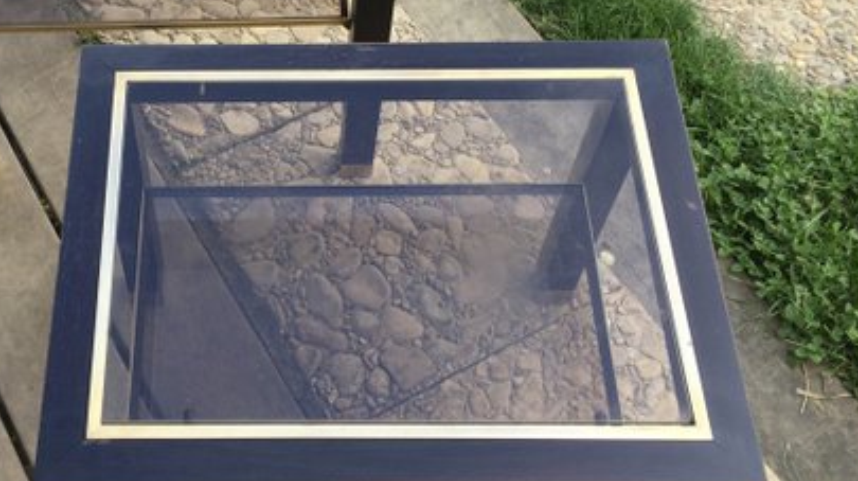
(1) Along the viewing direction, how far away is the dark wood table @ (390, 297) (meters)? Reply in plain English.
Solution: It's roughly 1.53 m from the lens.
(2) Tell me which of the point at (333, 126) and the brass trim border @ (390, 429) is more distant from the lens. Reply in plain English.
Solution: My answer is the point at (333, 126).
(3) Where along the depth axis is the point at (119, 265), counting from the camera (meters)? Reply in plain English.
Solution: The point at (119, 265) sits about 1.46 m away.
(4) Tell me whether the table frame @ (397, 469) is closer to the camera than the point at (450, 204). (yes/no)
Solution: Yes
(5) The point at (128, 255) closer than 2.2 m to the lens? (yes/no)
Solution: Yes
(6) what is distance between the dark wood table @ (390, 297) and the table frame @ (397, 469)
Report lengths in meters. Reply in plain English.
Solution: Around 0.22 m, point to point.
